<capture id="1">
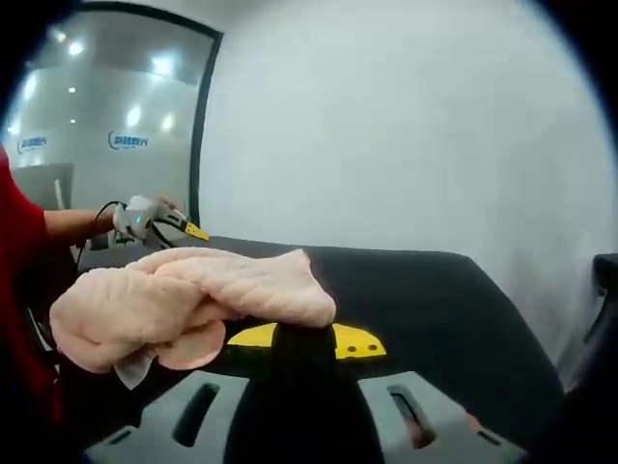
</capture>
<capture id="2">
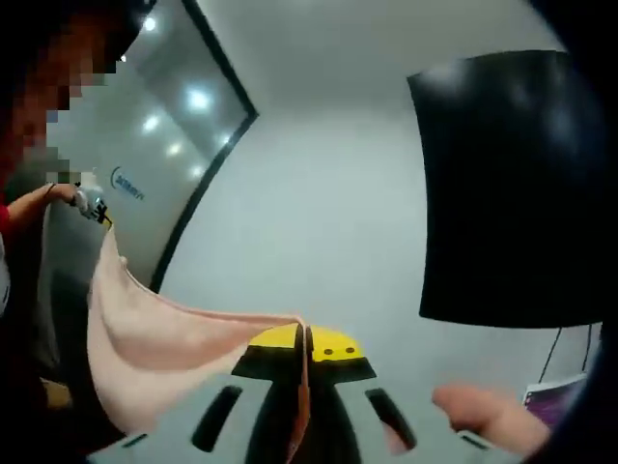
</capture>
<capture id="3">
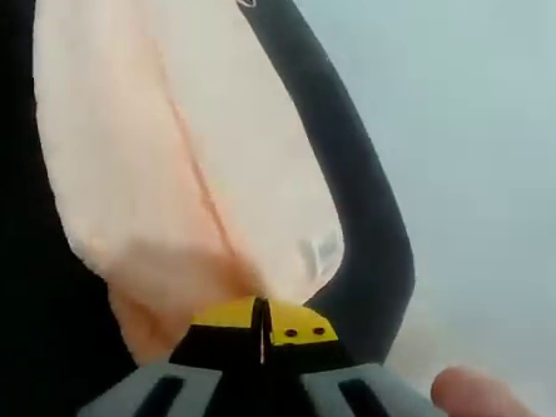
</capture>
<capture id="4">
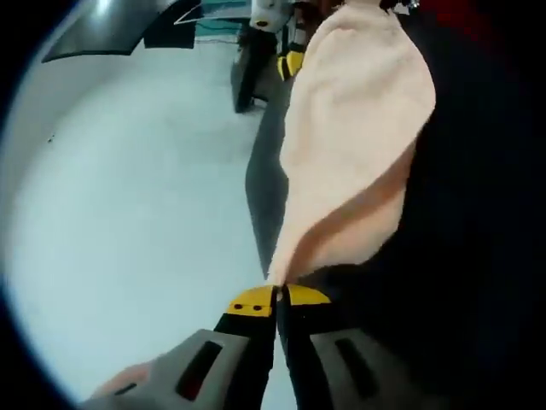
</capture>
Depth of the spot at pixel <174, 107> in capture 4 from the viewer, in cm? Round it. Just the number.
89
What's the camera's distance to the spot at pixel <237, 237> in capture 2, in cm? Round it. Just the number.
97
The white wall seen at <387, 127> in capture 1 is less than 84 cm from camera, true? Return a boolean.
True
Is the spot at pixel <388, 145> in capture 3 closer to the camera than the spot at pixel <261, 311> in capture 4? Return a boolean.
False
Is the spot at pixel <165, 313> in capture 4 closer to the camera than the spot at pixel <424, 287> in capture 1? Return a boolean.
False
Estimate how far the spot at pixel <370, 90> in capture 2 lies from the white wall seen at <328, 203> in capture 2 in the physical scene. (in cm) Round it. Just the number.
85
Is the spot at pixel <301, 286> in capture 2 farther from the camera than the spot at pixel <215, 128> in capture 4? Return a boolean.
False
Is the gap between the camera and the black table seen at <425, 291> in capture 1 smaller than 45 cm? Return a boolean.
True
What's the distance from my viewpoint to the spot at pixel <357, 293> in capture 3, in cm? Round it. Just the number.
27
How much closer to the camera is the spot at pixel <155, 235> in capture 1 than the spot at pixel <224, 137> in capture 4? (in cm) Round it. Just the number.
57
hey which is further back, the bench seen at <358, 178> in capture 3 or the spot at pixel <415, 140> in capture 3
spot at pixel <415, 140> in capture 3
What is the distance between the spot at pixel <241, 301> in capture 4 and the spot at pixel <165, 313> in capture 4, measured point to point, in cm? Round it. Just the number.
49
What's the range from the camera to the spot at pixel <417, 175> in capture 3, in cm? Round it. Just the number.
46
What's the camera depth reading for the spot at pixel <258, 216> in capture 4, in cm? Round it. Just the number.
57
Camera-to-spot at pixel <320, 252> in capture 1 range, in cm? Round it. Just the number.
57
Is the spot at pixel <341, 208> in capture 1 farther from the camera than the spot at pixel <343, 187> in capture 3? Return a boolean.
True
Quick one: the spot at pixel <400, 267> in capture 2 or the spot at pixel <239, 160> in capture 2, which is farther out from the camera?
spot at pixel <239, 160> in capture 2
